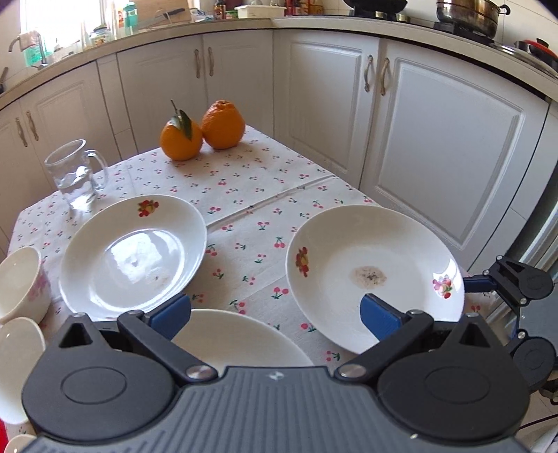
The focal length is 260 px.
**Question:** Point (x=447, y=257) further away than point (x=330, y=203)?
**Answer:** Nope.

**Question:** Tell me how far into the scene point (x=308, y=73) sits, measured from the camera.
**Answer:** 100.1 cm.

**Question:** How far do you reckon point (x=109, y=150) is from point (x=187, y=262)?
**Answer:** 101.1 cm.

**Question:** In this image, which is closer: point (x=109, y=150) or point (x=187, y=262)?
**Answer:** Point (x=187, y=262).

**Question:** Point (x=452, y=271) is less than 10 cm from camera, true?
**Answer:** Nope.

